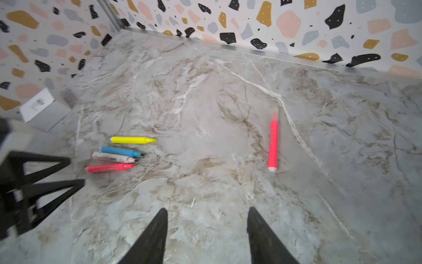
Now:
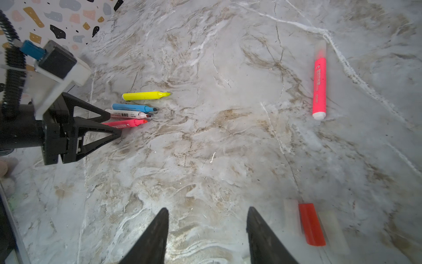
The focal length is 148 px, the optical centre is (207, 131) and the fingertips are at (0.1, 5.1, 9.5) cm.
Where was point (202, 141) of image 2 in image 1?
[184, 186]
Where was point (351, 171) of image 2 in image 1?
[294, 214]
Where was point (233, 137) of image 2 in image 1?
[209, 184]
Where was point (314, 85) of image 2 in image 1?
[270, 143]
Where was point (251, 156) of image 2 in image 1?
[223, 202]
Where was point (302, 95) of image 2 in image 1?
[262, 149]
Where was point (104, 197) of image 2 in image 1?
[92, 241]
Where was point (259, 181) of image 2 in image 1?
[229, 224]
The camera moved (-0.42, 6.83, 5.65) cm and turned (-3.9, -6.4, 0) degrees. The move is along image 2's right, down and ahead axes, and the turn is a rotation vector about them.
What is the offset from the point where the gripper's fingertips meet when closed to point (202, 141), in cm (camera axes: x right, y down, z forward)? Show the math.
In image 1: (184, 186)
Lens distortion: small, but non-square pixels can throw off triangulation
Estimated depth ~ 25.3 cm
Right of the camera ~ -1.0 cm
Down from the camera ~ 1.6 cm
Offset = (right, down, depth) - fingertips = (-1.0, 1.6, 25.3) - (0.1, 5.1, 9.5) = (-1.1, -3.5, 15.8) cm
Between the fingers? no
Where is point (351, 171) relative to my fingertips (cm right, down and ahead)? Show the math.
In image 1: (294, 214)
Lens distortion: small
With the camera's turn undone = (294, 214) rotated by (3.9, 6.4, 0) degrees = (314, 207)
Shift in x = 314 - 351 = -37 px
Pixels from centre = 314 - 207 = 107 px
Depth = (focal length * move right - pixels from centre * move ahead) / shift = (148 * (-0.42) - 107 * 5.65) / (-37) = (-62.16 - 604.55) / (-37) = -666.71 / (-37) = 18.0 cm
Right of the camera ~ 17.6 cm
Down from the camera ~ 4.5 cm
Offset = (right, down, depth) - fingertips = (17.6, 4.5, 18.0) - (0.1, 5.1, 9.5) = (17.5, -0.6, 8.5) cm
Between the fingers? no
